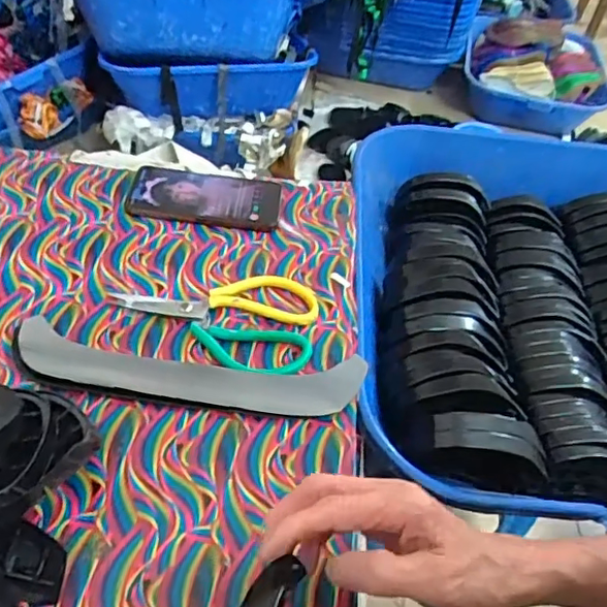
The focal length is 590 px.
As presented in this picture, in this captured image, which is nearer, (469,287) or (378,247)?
(469,287)

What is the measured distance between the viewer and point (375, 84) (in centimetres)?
237.3

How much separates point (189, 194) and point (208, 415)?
27.1cm

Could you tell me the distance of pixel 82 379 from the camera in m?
0.475

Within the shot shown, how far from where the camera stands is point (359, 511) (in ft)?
1.059

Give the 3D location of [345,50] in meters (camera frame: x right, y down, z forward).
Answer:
(0.165, -1.000, 2.313)

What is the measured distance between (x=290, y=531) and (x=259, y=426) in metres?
0.157

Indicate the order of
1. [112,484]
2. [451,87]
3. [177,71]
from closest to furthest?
[112,484], [177,71], [451,87]

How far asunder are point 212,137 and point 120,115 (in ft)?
0.836

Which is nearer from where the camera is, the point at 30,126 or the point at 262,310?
the point at 262,310

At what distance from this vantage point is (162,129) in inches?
64.94

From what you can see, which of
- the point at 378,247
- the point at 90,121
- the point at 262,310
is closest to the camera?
the point at 262,310

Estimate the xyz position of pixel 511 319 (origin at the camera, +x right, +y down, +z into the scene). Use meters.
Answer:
(0.273, 0.021, 0.774)

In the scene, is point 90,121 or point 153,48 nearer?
point 153,48

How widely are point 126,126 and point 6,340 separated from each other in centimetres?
125.5

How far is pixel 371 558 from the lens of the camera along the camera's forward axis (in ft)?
1.035

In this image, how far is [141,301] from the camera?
0.541 m

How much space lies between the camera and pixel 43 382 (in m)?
0.476

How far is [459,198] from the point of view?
886mm

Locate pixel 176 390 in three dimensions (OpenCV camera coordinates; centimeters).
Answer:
(-10.4, 7.1, 47.8)

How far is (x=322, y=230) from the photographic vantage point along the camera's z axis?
64.1 centimetres

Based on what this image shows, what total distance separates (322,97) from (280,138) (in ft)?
2.037

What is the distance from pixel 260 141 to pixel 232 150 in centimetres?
8.5
